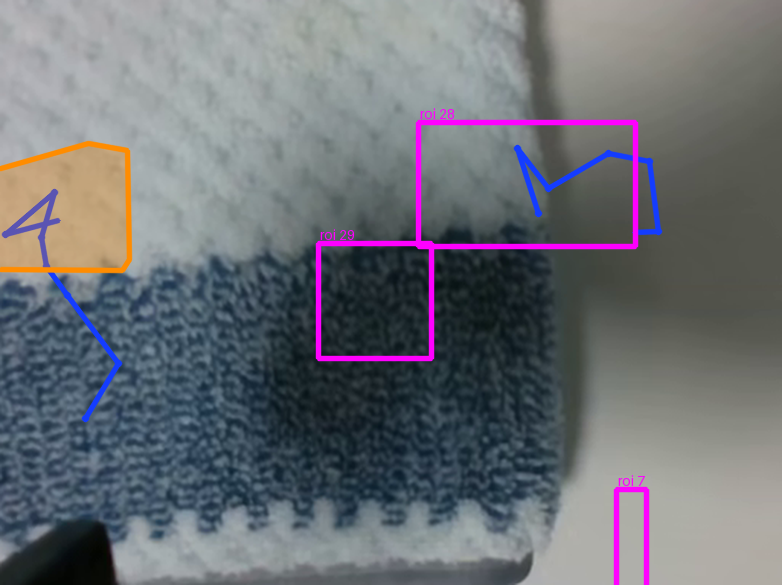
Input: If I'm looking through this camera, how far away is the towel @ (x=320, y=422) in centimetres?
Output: about 16 centimetres
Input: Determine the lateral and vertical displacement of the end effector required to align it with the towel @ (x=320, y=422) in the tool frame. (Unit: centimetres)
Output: left by 3 centimetres / up by 0 centimetres
